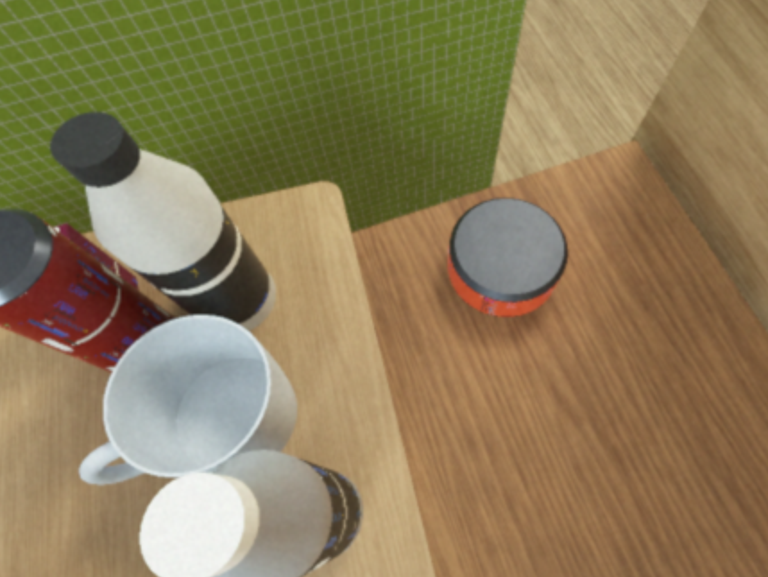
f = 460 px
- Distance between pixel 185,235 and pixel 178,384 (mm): 118
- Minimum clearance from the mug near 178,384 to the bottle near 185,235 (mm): 16
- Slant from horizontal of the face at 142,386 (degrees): 87
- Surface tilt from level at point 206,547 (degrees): 0
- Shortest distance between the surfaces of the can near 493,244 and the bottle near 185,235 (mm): 131
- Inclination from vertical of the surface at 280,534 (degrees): 23
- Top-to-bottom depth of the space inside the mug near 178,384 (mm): 65
